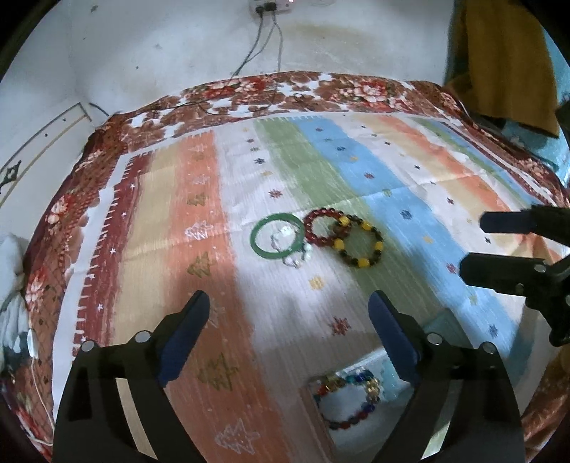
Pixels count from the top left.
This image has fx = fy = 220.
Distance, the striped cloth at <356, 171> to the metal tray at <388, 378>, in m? 0.364m.
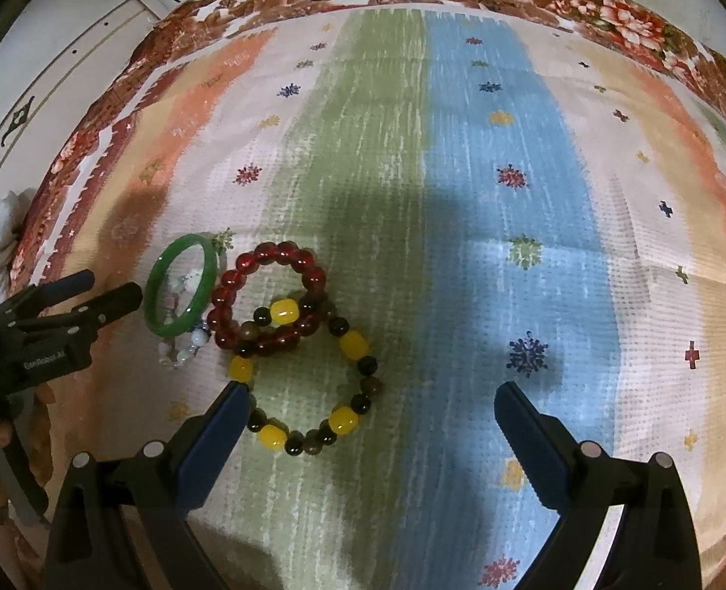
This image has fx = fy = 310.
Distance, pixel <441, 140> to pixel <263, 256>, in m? 0.145m.
